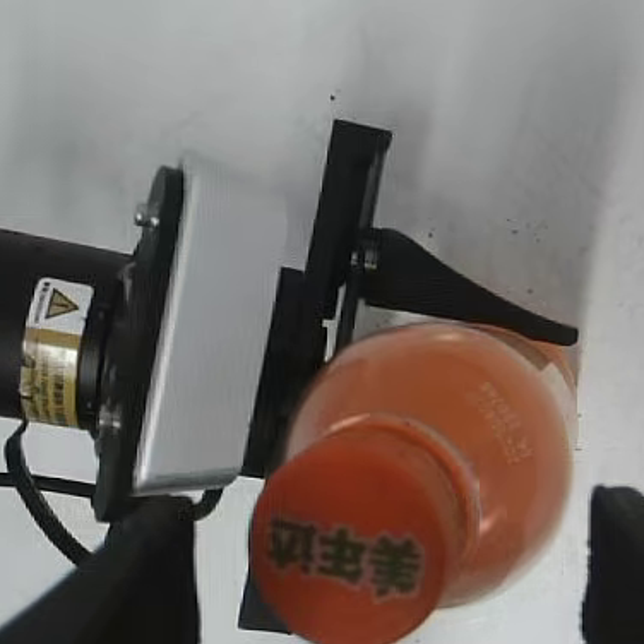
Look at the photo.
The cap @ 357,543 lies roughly 1.2 cm from the fingertips.
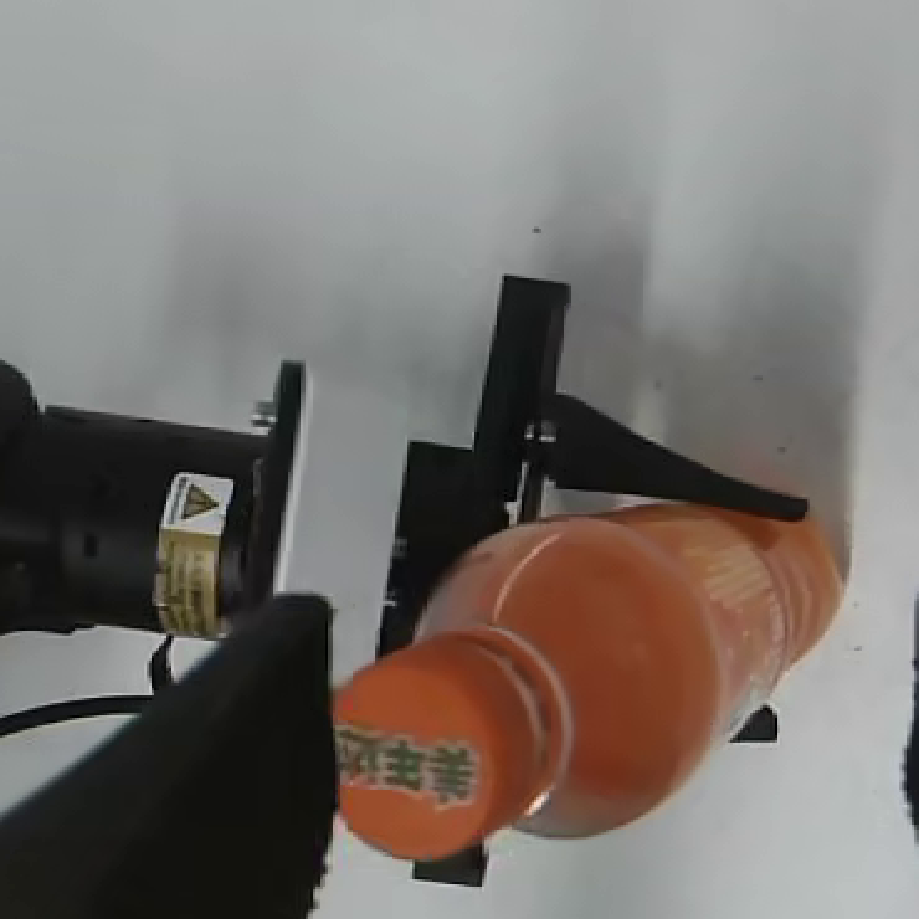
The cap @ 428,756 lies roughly 5.6 cm from the fingertips.
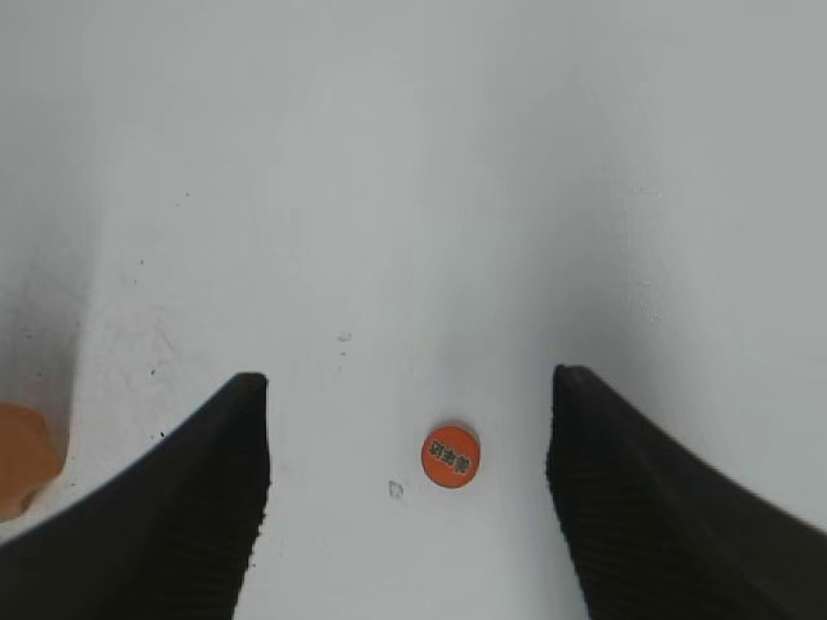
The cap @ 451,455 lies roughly 19.3 cm from the fingertips.
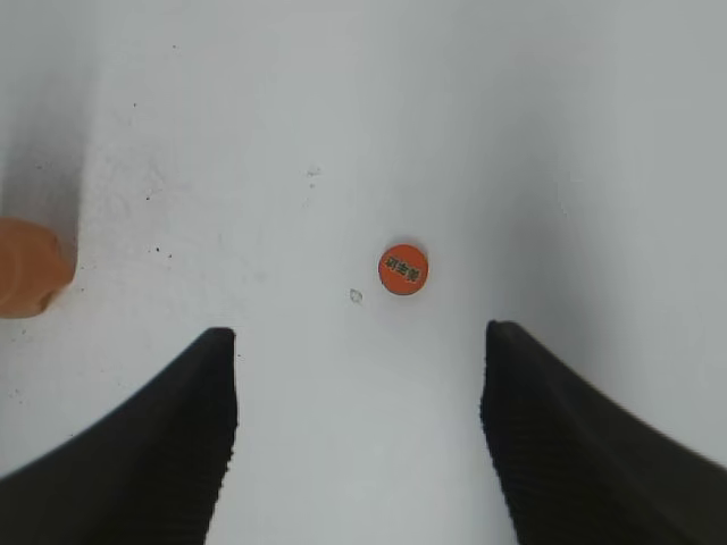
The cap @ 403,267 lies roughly 19.5 cm from the fingertips.
